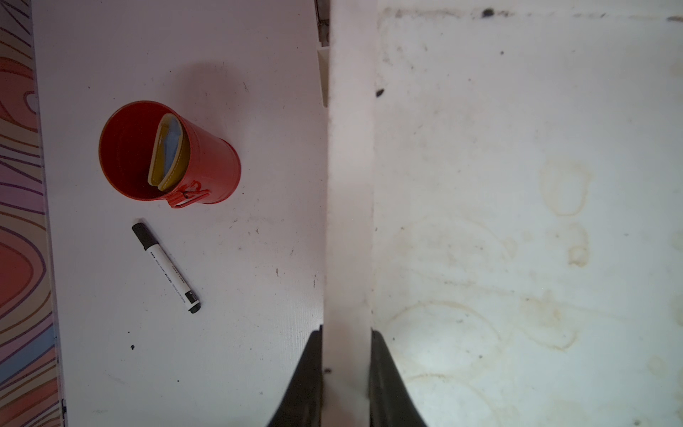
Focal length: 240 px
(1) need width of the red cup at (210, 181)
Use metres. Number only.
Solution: 0.088
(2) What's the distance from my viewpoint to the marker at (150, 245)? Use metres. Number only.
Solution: 0.345
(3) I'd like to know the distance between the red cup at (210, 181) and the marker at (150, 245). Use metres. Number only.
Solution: 0.158
